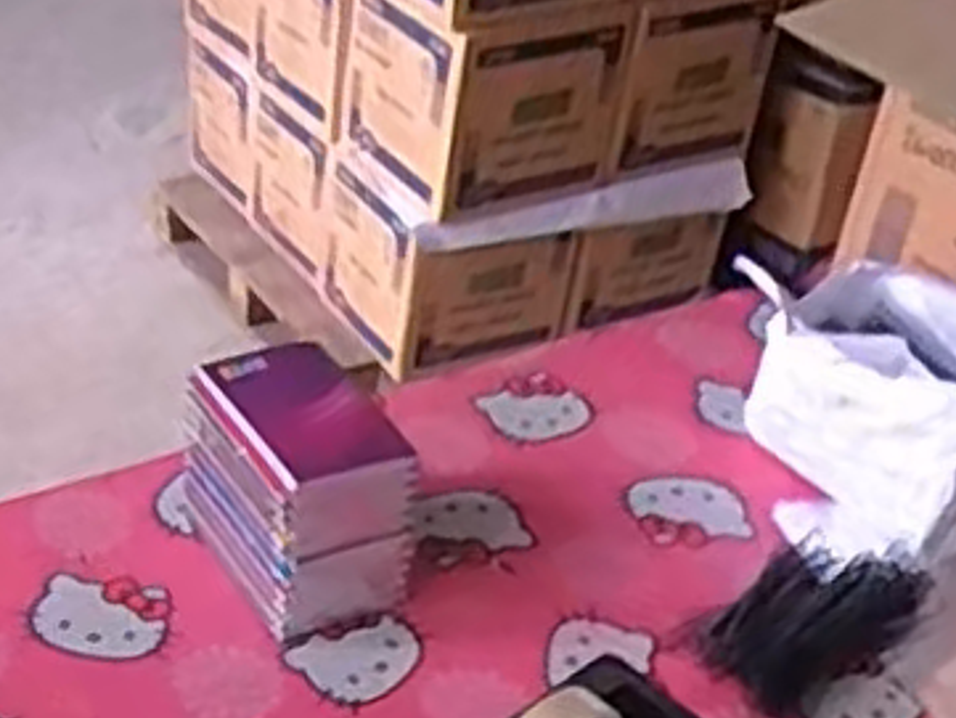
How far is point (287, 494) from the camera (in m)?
0.90
